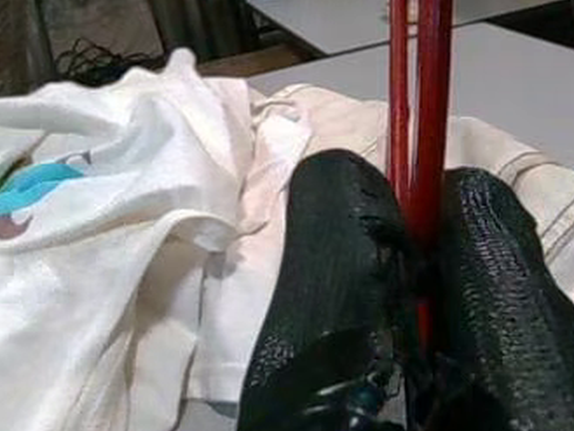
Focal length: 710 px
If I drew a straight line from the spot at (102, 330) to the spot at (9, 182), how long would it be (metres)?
0.146 metres
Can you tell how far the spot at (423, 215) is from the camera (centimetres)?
8.2 centimetres
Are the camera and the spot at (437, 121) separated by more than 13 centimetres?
no
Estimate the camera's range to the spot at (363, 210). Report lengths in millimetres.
76 millimetres
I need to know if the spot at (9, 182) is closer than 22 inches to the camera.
yes
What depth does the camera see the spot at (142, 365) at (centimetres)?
32.7 centimetres
